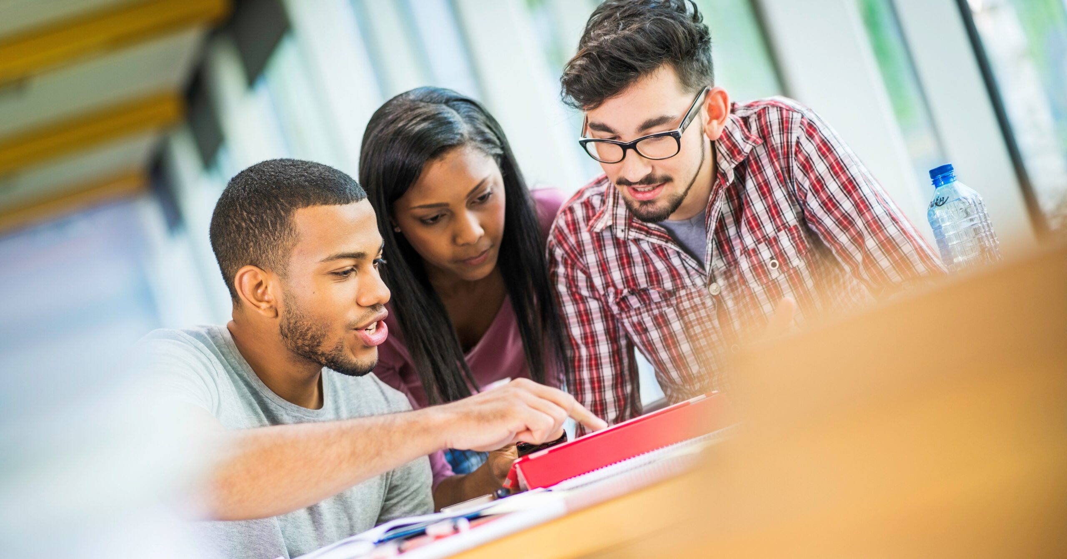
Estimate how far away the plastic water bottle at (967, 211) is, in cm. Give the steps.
Edge pixels: (940, 165), (974, 264)
Actual size ≈ 12.4 cm
Apparent size = sqrt((974 - 940)^2 + (264 - 165)^2) = 105 px
Focal length ≈ 2200 px
Depth = focal length * actual size / apparent size = 2200 * 12.4 / 105 = 259.8 cm
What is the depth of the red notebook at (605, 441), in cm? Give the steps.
Edge pixels: (504, 482), (723, 409)
Actual size ≈ 24.1 cm
Apparent size = sqrt((723 - 504)^2 + (482 - 409)^2) = 231 px
Depth = focal length * actual size / apparent size = 2200 * 24.1 / 231 = 229.5 cm
